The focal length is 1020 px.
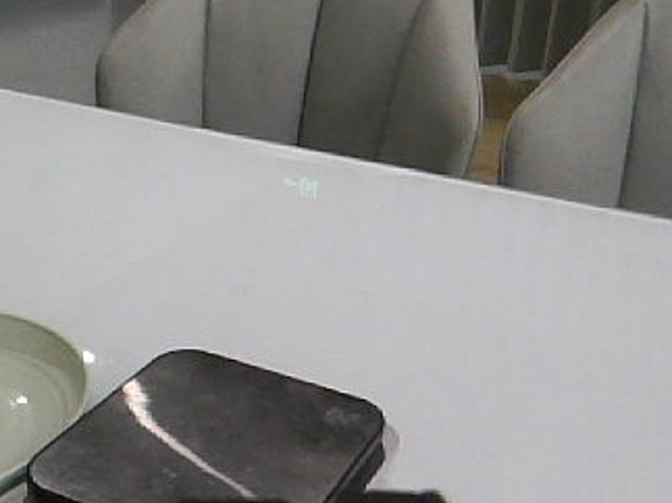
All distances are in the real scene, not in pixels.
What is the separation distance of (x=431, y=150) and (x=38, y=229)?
0.511m

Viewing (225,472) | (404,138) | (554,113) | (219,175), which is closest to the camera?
(225,472)

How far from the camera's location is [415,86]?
119.0 centimetres

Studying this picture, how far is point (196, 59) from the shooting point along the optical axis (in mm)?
1295

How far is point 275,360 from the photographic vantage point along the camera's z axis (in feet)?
2.084

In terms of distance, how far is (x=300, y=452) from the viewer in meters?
0.488

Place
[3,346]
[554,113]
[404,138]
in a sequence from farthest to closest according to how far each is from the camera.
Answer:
[404,138] → [554,113] → [3,346]

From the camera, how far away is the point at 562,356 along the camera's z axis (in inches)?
26.10

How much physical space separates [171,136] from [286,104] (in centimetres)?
31.9

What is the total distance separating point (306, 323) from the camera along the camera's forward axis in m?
0.683

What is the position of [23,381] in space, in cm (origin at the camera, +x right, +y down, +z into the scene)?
(-17.9, 7.5, 57.8)

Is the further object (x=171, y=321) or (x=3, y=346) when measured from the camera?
(x=171, y=321)

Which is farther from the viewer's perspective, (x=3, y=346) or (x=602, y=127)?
(x=602, y=127)

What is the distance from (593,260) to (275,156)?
328mm

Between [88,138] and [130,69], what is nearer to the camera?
[88,138]

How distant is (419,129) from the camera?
3.874ft

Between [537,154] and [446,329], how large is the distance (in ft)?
1.606

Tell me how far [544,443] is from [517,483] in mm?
42

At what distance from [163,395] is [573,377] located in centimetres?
26.3

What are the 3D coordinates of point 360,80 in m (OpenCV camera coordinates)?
(0.030, -0.208, 1.256)

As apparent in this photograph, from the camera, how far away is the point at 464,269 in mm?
776

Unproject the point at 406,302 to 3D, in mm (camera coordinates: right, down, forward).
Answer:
(50, 36, 721)

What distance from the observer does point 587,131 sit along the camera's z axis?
1.138 m
